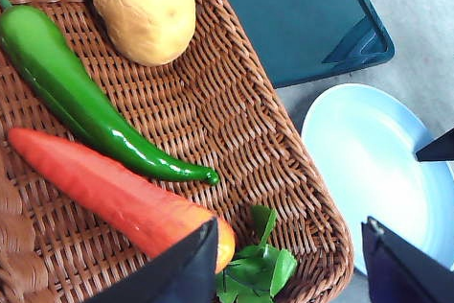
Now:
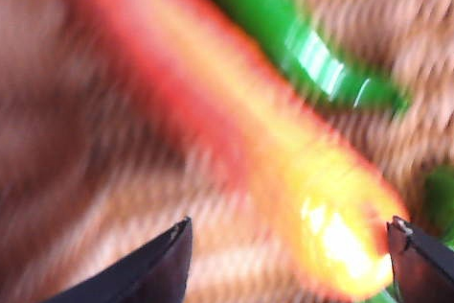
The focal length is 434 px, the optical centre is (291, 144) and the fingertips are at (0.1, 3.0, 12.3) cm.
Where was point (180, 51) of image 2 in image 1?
[79, 170]
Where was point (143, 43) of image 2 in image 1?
[60, 171]
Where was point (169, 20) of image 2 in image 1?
[72, 161]
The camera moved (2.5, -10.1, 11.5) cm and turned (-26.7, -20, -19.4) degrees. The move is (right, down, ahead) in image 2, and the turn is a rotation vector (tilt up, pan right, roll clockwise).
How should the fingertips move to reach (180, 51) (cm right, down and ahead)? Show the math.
Same point in image 1: (79, 170)
Lens distortion: small
Without the rotation = (79, 170) rotated by (26.7, 20, 19.4) degrees = (270, -83)
Parallax in y = -83 - 51 = -134 px
Pixels from centre = -83 - 144 = -227 px
Depth = (focal length * move down - pixels from centre * move ahead) / parallax = (434 * (-10.1) - (-227) * 11.5) / (-134) = (-4383.4 - (-2610.5)) / (-134) = -1772.9 / (-134) = 13.2 cm
Right of the camera = (x - centre x) * depth / focal length = (180 - 291) * 13.2 / 434 = -3.4 cm
Down from the camera = (y - centre y) * depth / focal length = (51 - 144) * 13.2 / 434 = -2.8 cm
Offset = (right, down, depth) - fingertips = (-3.4, -2.8, 13.2) - (0.1, 3.0, 12.3) = (-3.5, -5.8, 0.9) cm
Would closing now pinch that exact spot? no
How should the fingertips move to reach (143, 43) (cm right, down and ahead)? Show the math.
Same point in image 1: (60, 171)
Lens distortion: small
Without the rotation = (60, 171) rotated by (26.7, 20, 19.4) degrees = (253, -87)
Parallax in y = -87 - 43 = -130 px
Pixels from centre = -87 - 144 = -231 px
Depth = (focal length * move down - pixels from centre * move ahead) / parallax = (434 * (-10.1) - (-231) * 11.5) / (-130) = (-4383.4 - (-2656.5)) / (-130) = -1726.9 / (-130) = 13.3 cm
Right of the camera = (x - centre x) * depth / focal length = (143 - 291) * 13.3 / 434 = -4.5 cm
Down from the camera = (y - centre y) * depth / focal length = (43 - 144) * 13.3 / 434 = -3.1 cm
Offset = (right, down, depth) - fingertips = (-4.5, -3.1, 13.3) - (0.1, 3.0, 12.3) = (-4.6, -6.1, 1.0) cm
Would closing now pinch that exact spot? no
